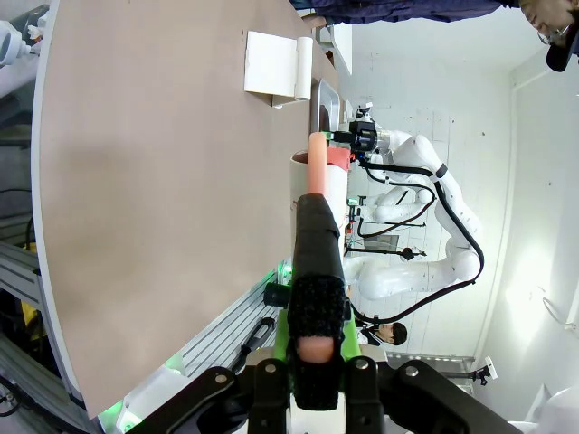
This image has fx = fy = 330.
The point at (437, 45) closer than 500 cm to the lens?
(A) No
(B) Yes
B
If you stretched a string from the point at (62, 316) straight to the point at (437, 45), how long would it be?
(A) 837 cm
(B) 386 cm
B
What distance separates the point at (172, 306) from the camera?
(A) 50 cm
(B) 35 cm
B
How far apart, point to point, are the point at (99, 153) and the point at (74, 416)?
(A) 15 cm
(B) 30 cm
B
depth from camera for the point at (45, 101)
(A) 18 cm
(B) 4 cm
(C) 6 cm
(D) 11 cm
A
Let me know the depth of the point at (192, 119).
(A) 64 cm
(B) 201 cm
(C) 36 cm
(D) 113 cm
C
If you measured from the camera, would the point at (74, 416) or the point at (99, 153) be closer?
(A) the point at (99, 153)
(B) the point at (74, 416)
A
